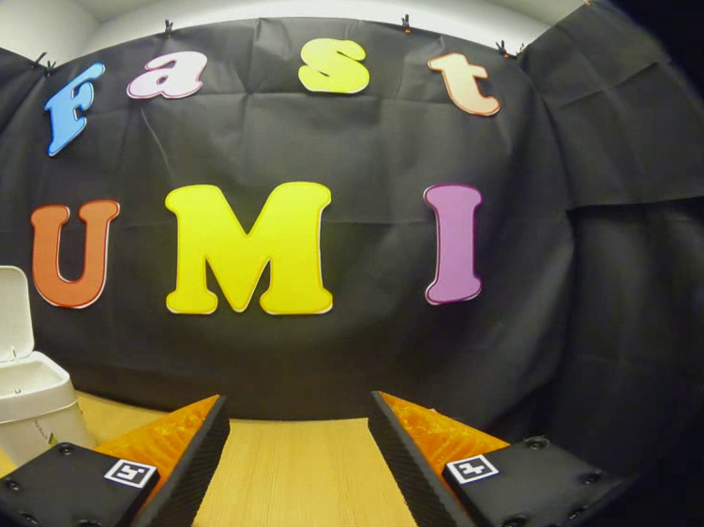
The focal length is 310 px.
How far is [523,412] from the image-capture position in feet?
2.44

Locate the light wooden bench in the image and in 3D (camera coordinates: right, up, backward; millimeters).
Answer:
(297,480), at (-80, -485, -434)

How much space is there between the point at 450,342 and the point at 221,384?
56.1 centimetres

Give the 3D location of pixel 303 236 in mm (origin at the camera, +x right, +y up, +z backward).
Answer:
(-99, 63, -606)

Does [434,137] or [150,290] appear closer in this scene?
[150,290]

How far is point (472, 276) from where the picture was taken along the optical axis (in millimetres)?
690

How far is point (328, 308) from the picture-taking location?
61.6 centimetres

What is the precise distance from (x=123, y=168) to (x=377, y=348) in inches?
30.18

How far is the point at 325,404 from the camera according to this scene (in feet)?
2.19

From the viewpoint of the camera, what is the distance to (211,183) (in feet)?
1.88

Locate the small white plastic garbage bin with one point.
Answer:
[21, 405]

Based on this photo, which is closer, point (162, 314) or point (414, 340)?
point (162, 314)

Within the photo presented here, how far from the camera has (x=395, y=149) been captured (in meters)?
0.68

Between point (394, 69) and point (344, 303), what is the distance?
762 millimetres

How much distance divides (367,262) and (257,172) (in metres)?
0.33

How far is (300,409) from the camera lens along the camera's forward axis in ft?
2.15

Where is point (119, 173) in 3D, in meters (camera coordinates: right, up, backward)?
(-0.528, 0.246, -0.512)

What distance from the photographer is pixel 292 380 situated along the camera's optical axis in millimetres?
627
